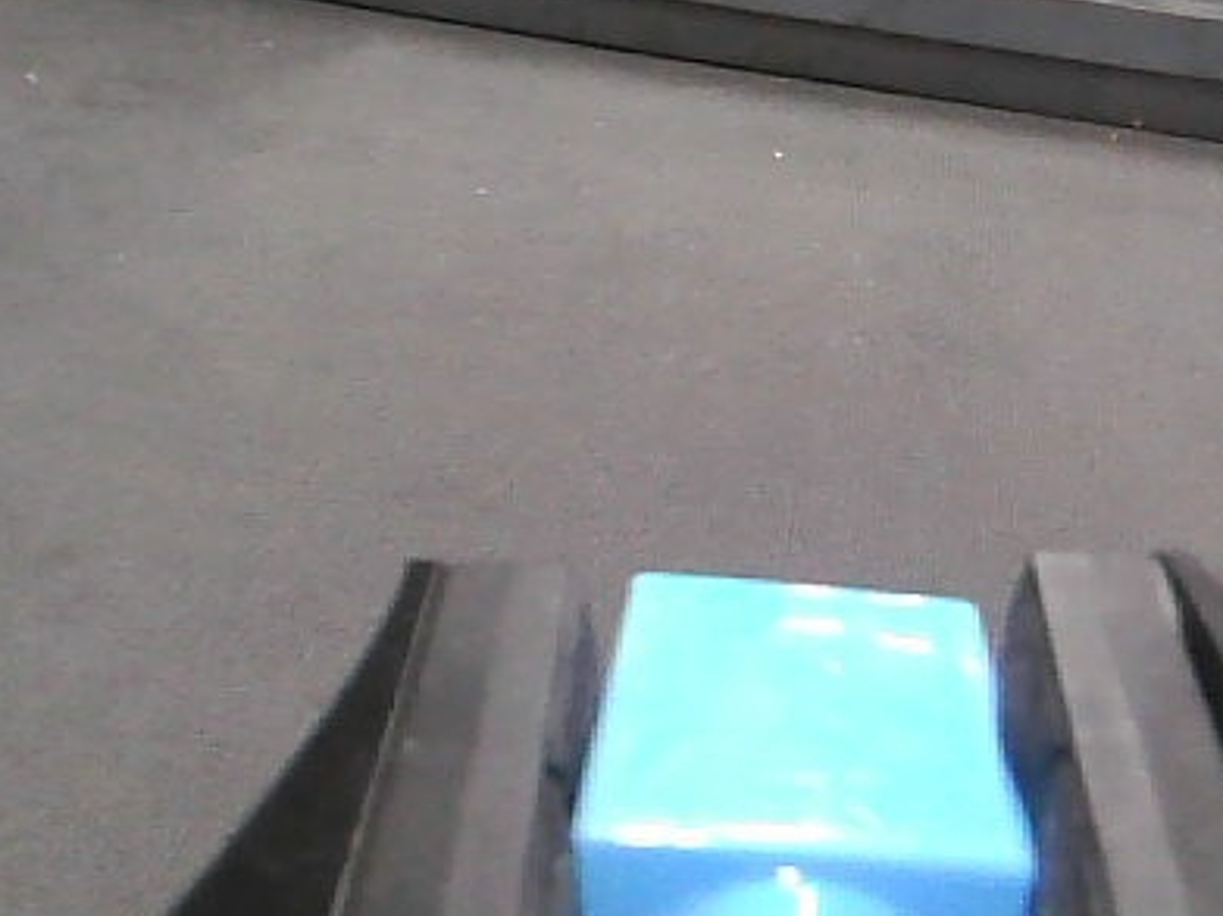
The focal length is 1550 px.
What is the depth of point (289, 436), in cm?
58.5
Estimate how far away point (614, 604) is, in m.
0.522
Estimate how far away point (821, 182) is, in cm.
82.1
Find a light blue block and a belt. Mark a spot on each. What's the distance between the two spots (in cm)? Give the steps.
Light blue block: pixel (789, 754), depth ≈ 9.7 cm
Belt: pixel (736, 273), depth ≈ 72.8 cm
Offset in the image plane ≈ 3.5 cm
Depth offset = 72.8 - 9.7 = 63.1 cm
Distance = √(offset in the image plane² + depth offset²) = √(3.5² + 63.1²) = 63.2 cm
